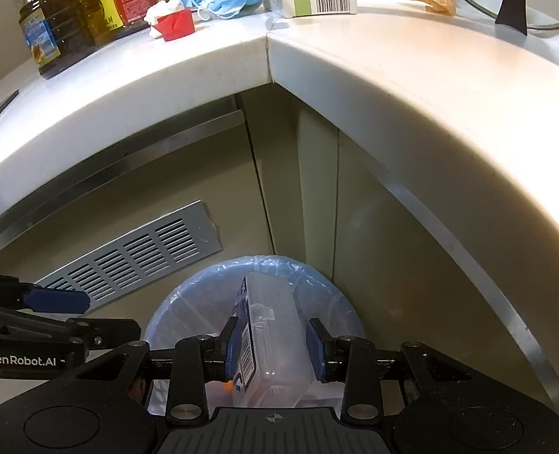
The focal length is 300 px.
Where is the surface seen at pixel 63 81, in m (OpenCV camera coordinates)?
(-0.266, -0.190, 0.271)

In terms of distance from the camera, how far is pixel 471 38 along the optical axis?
188 millimetres

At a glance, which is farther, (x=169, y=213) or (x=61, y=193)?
(x=169, y=213)

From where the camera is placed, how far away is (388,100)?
0.351 ft

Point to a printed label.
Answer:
[246,356]

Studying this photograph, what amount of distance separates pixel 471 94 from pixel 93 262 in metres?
0.338

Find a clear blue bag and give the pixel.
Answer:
(201, 292)

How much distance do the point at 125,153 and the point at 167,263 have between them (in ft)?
0.476

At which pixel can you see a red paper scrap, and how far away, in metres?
(173, 24), 0.230 metres

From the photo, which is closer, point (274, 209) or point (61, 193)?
point (61, 193)

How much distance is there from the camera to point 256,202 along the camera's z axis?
0.319 metres

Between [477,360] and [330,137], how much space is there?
18.3 cm

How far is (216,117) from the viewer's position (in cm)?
23.4

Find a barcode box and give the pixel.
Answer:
(319, 3)

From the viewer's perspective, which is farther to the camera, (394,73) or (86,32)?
(86,32)

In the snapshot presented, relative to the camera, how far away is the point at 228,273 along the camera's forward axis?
0.354m

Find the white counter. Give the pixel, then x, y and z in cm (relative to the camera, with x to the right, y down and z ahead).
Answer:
(395, 79), at (5.0, -6.5, 11.4)

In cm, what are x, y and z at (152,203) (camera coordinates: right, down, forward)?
(-11.7, -2.4, 26.1)

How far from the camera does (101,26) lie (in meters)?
0.386

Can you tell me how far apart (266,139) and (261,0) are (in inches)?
6.61

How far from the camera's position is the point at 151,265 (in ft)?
1.018

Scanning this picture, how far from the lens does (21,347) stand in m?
0.085
